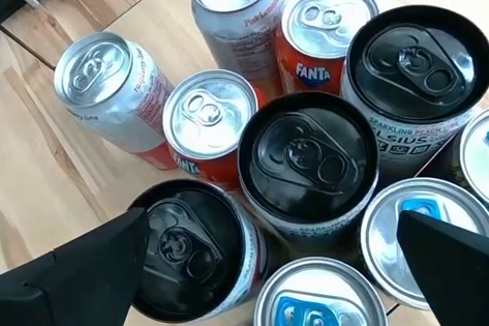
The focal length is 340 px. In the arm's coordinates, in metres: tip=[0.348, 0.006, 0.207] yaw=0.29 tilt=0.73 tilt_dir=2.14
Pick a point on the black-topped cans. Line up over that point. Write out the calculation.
Black-topped cans: pixel (306, 165)
Where the gripper would land: (290, 229)
Gap right in the image ≈ 0.007 m
Gap up in the image ≈ 0.025 m
Image right, in the arm's axes = (cos(yaw), sin(yaw)) = (cos(0.29), sin(0.29)) = (0.958, 0.286)
Image up, in the arm's axes = (-sin(yaw), cos(yaw)) = (-0.286, 0.958)
Move = gap right × image right + gap up × image up = 0.007 × (0.958, 0.286) + 0.025 × (-0.286, 0.958) = (0.000, 0.026) m
New position = tip + move = (0.348, 0.006) + (0.000, 0.026) = (0.348, 0.032) m
Length of the move = √(0.000² + 0.026²) = 0.026 m
Lined up already (within 0.02 m)? 0.026 ≥ 0.02, so no
